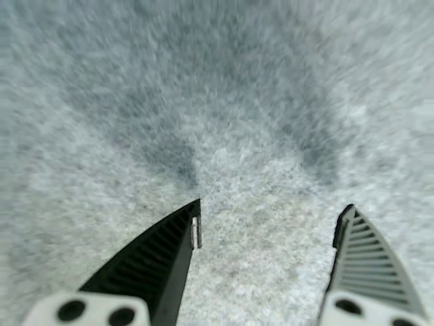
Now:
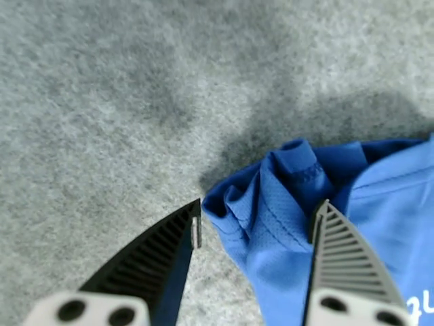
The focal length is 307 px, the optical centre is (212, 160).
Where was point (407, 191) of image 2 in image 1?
out of view
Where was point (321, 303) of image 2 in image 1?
on the gripper
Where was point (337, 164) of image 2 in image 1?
out of view
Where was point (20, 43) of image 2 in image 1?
out of view
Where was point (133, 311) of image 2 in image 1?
on the gripper
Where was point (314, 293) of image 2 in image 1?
on the gripper
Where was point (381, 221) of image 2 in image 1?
out of view
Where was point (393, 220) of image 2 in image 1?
out of view
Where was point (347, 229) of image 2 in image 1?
on the gripper
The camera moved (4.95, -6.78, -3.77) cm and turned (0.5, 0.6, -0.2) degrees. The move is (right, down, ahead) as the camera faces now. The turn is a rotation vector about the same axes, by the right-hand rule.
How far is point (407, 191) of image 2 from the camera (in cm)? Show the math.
Same point in image 1: out of view, so can't triangulate
Estimated depth ≈ 14.9 cm
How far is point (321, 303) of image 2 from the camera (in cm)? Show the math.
Same point in image 1: it moves with the camera, so can't triangulate
Estimated depth ≈ 7.5 cm
